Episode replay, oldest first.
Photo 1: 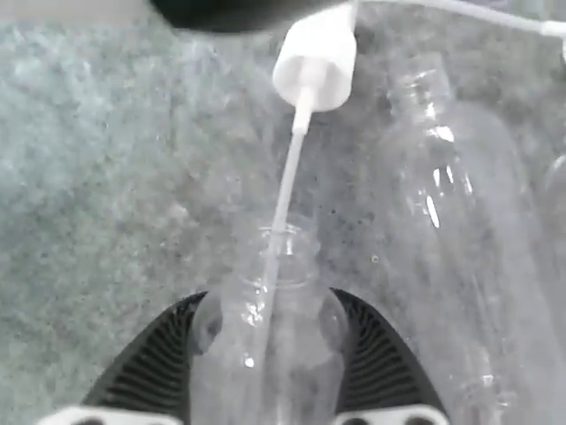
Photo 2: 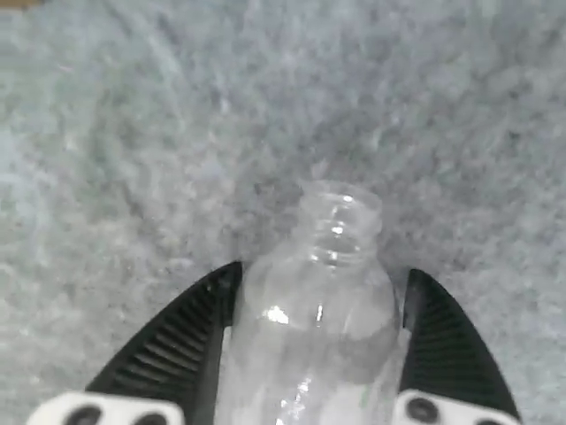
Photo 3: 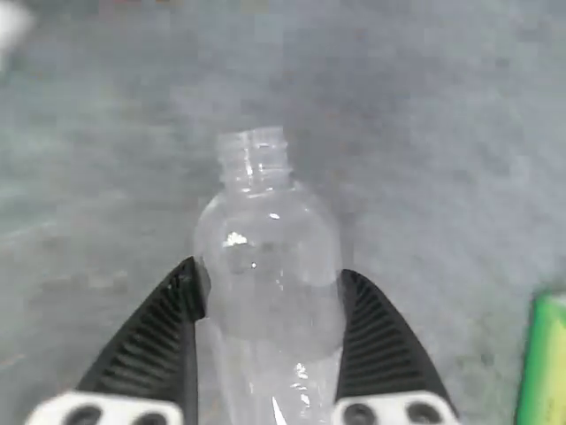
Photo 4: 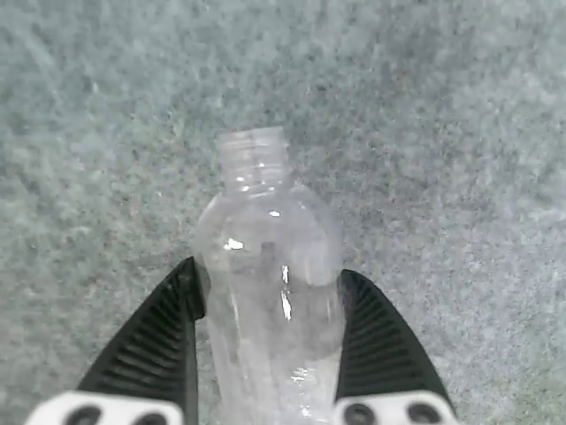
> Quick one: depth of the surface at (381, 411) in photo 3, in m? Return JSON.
{"estimate_m": 0.078}
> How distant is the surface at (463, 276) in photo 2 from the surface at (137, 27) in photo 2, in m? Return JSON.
{"estimate_m": 0.113}
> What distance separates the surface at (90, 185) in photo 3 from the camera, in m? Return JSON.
{"estimate_m": 0.197}
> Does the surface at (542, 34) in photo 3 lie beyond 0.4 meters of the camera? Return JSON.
{"estimate": false}
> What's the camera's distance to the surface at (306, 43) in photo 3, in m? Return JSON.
{"estimate_m": 0.213}
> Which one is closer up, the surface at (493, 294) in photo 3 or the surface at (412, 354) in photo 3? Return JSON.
{"estimate": "surface at (412, 354) in photo 3"}
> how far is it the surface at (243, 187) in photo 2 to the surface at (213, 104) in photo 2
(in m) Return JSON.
{"estimate_m": 0.023}
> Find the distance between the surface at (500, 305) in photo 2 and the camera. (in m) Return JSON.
{"estimate_m": 0.126}
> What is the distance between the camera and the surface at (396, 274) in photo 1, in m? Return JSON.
{"estimate_m": 0.155}
